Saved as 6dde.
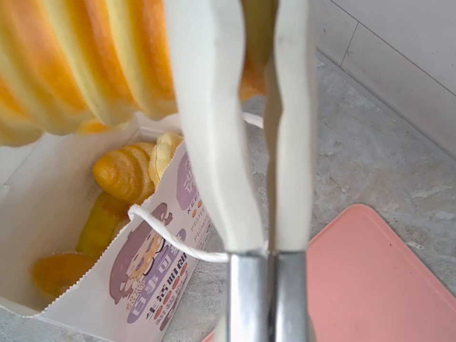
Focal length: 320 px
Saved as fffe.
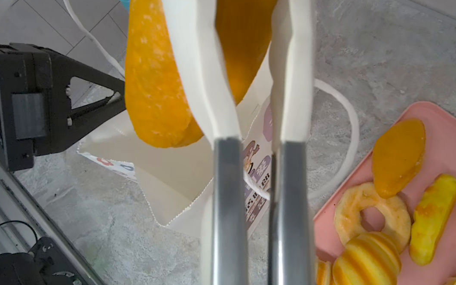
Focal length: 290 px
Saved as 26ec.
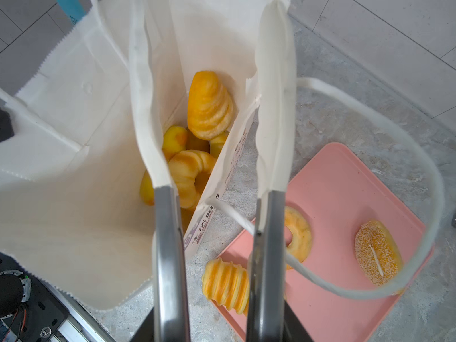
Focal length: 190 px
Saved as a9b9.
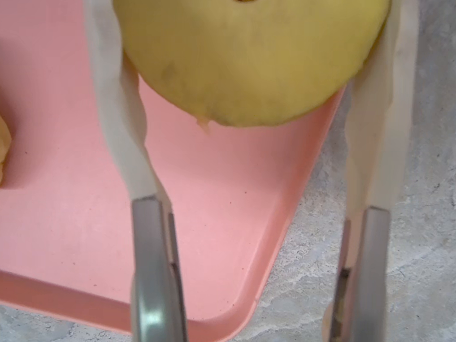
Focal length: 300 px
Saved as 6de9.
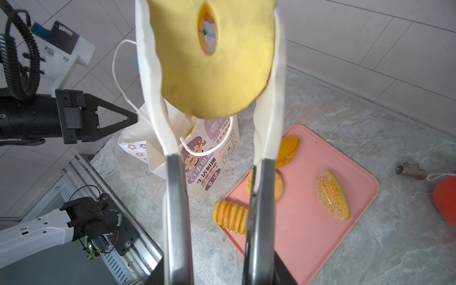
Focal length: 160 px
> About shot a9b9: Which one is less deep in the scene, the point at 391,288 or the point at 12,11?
The point at 12,11.
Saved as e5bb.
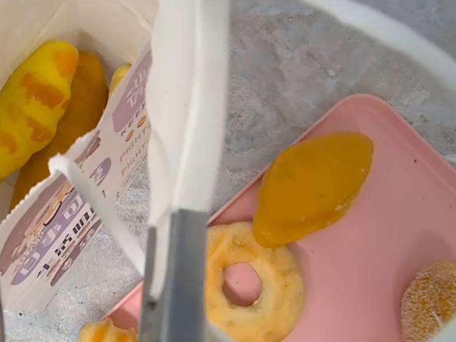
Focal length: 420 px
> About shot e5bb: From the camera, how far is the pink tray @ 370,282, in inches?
17.4 inches.
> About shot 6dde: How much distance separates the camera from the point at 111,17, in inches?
3.2 inches.
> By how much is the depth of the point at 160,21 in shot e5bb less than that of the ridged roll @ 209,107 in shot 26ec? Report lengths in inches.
5.4 inches.
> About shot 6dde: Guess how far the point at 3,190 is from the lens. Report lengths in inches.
10.6 inches.
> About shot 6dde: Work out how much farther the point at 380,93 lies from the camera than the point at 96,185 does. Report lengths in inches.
8.6 inches.
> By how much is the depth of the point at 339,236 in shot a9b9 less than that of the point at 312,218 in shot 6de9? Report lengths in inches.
10.0 inches.
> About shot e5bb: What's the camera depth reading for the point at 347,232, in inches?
17.6 inches.
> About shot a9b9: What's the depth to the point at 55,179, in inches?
6.3 inches.
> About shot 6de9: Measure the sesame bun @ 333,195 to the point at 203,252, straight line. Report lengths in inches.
14.0 inches.
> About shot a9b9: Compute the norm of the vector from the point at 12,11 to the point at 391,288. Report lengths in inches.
9.1 inches.
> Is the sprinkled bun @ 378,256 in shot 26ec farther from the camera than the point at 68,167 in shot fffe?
No.
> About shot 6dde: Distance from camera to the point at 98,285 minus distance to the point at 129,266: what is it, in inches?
-1.3 inches.
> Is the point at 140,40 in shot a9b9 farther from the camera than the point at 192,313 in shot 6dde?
No.
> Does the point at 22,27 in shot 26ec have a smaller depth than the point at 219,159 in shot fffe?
No.
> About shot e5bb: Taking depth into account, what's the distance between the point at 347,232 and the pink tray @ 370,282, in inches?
1.8 inches.
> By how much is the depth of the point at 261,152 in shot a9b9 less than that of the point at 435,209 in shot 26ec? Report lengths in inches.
9.8 inches.
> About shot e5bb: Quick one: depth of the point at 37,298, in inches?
12.0 inches.
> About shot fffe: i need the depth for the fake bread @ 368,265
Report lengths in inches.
13.2 inches.
